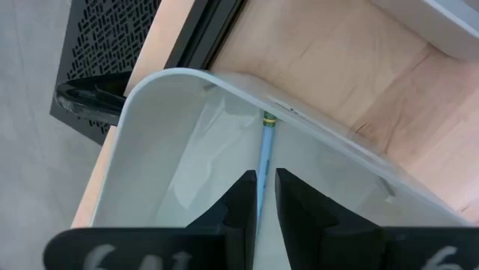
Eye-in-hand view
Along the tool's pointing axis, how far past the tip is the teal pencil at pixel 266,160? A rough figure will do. 5 centimetres
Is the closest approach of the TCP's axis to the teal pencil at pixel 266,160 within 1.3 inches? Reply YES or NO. YES
